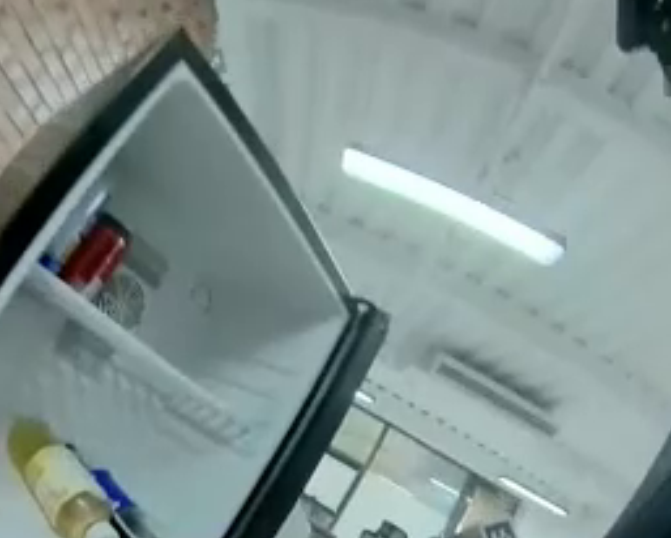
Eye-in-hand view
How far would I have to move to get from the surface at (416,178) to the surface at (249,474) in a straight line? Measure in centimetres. 196.0
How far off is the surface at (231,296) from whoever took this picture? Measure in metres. 0.606
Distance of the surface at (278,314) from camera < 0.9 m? Yes.
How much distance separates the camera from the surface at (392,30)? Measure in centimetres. 181.1
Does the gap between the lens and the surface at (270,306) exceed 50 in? No.
